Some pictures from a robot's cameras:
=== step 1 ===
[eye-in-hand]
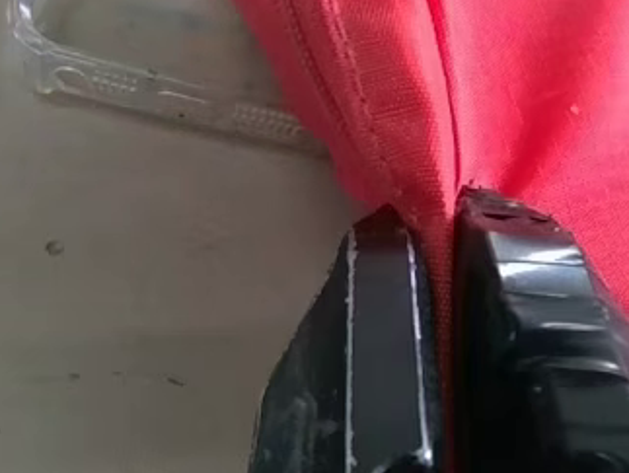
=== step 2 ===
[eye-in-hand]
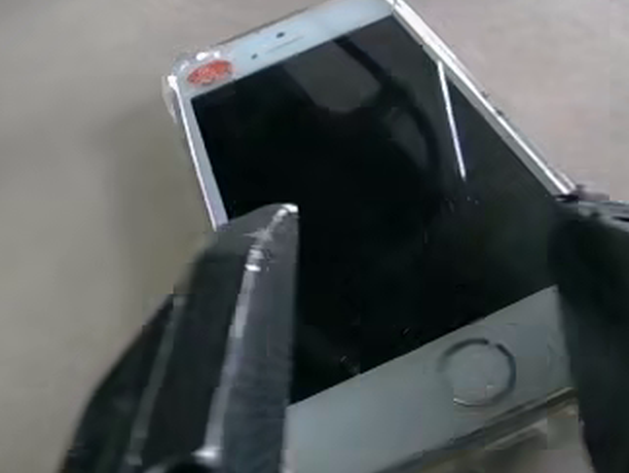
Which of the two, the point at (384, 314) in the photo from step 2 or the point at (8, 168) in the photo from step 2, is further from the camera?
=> the point at (8, 168) in the photo from step 2
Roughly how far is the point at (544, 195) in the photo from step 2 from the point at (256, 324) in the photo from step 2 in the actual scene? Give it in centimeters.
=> 5.9 centimeters
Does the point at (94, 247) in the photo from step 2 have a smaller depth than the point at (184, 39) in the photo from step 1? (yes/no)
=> no
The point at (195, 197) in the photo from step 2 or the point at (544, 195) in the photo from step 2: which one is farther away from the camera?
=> the point at (195, 197) in the photo from step 2
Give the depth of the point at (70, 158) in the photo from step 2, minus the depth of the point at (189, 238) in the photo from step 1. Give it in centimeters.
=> 7.0 centimeters
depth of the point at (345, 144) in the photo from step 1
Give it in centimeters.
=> 9.0 centimeters
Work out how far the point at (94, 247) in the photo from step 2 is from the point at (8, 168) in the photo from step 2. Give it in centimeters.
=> 4.5 centimeters
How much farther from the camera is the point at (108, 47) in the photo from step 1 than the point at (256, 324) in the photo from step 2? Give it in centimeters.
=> 5.5 centimeters
